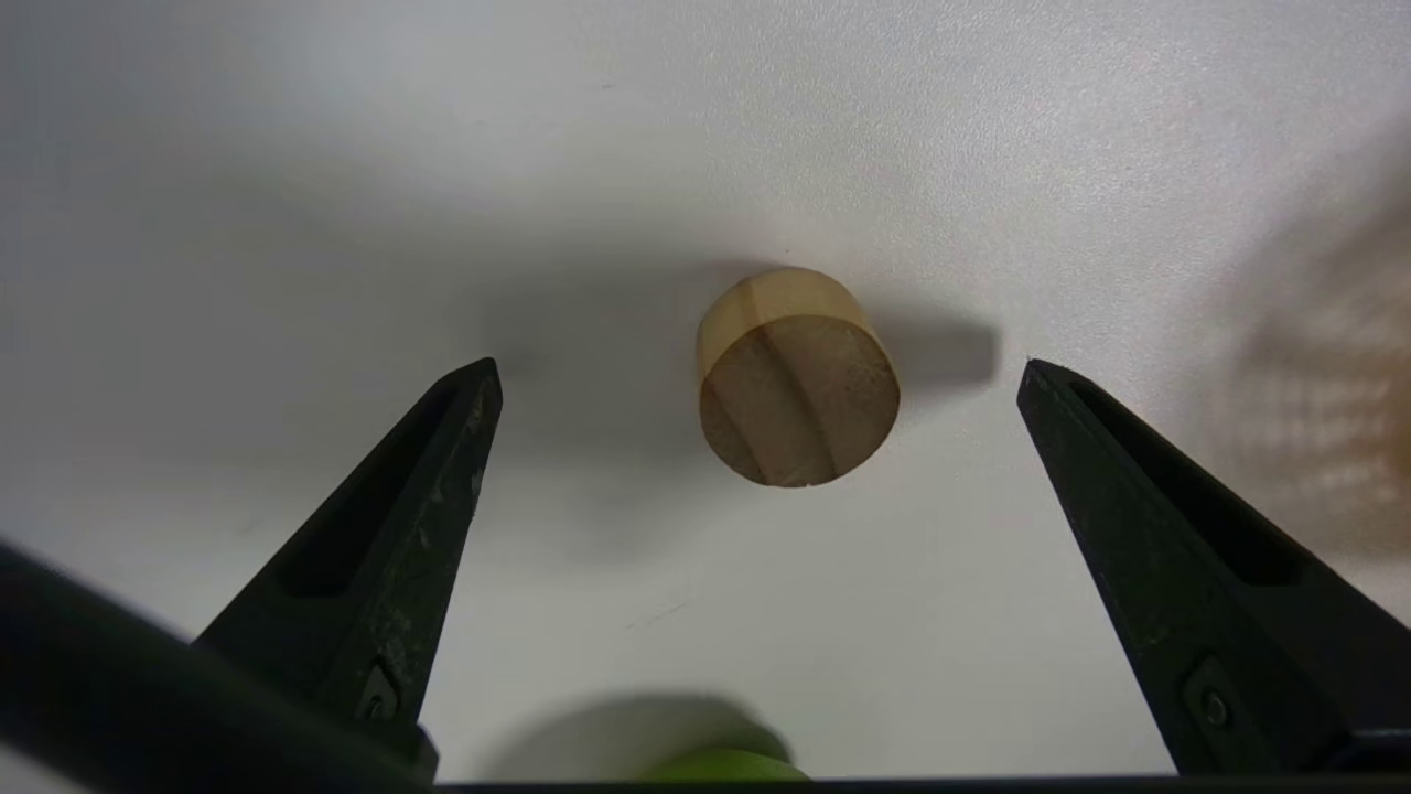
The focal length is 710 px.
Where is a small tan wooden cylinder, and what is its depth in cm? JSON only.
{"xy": [800, 393], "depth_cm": 11.3}
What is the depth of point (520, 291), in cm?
12.4
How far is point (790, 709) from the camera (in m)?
0.182
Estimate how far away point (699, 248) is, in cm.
12.2
